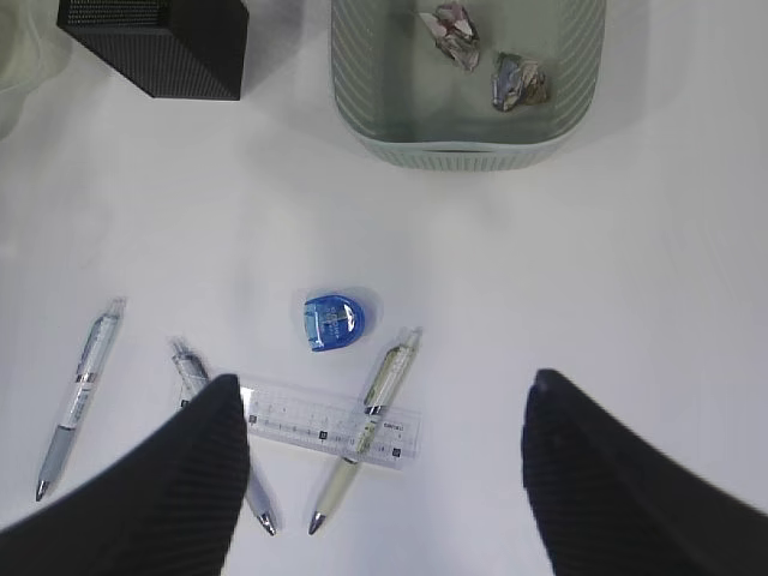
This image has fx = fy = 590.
What left-right shift would put the TCP in line with the ruler at (x=301, y=420)?
5.1 cm left to line up with the ruler at (x=301, y=420).
How far ahead of the fingertips, along the gripper's axis, is the ruler at (x=301, y=420)?
The ruler at (x=301, y=420) is 22.8 cm ahead.
